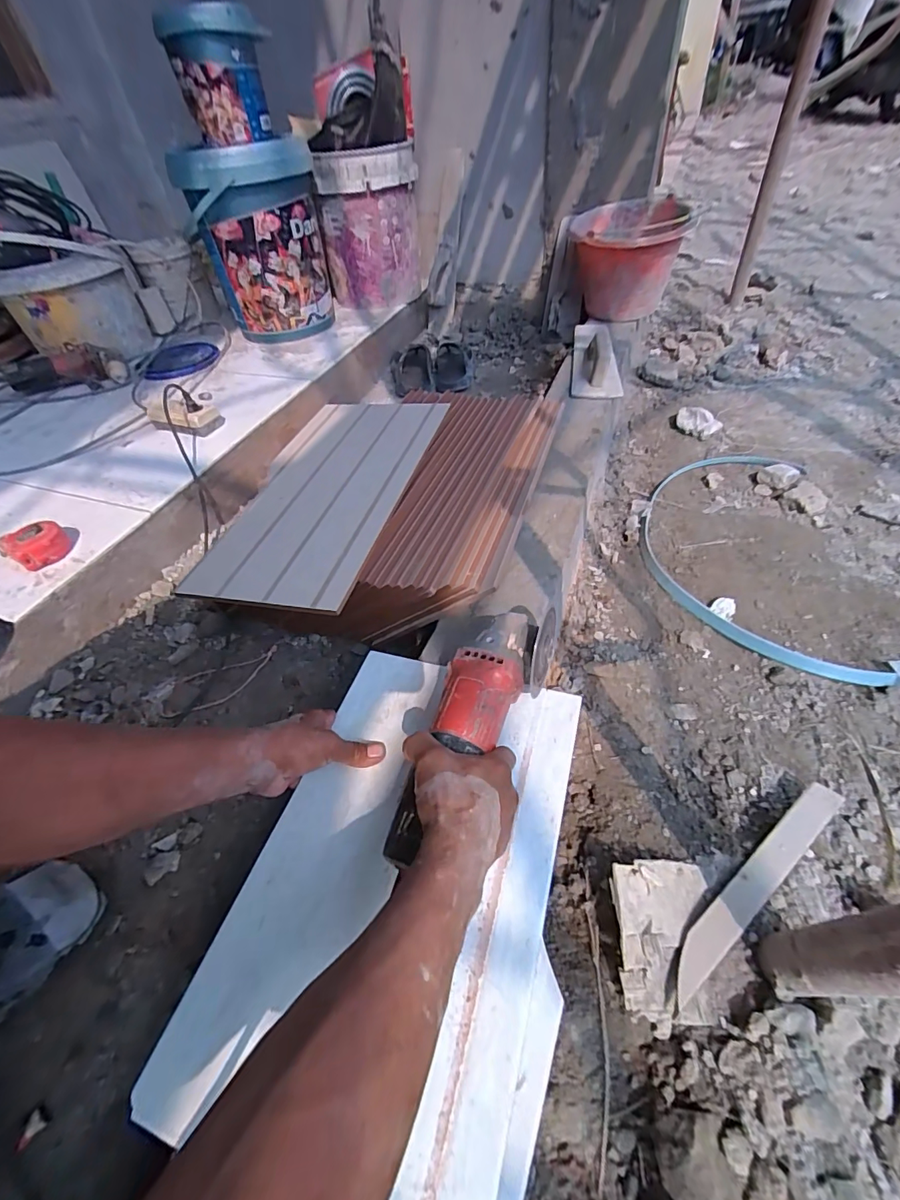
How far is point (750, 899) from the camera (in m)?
0.436
